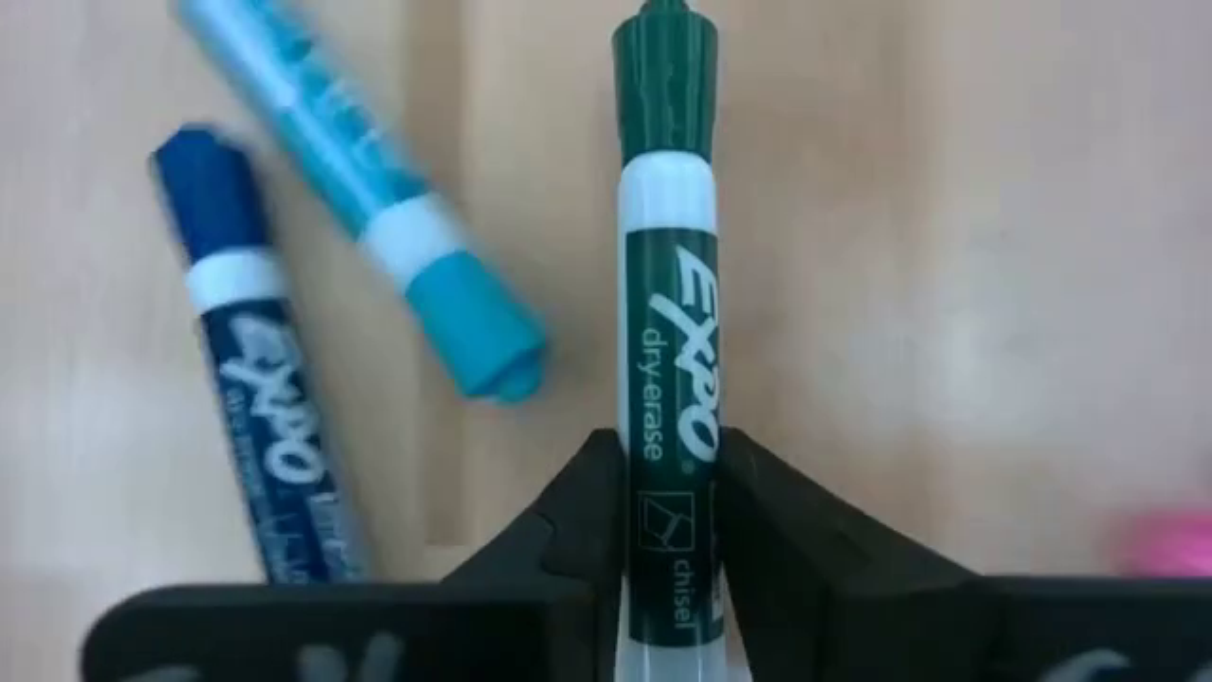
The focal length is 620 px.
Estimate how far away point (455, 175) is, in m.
0.127
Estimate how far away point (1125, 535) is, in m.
0.107
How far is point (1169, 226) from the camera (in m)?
0.109
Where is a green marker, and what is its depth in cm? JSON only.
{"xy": [671, 650], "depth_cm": 8.7}
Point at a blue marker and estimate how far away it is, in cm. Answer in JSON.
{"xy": [309, 546], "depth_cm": 11.1}
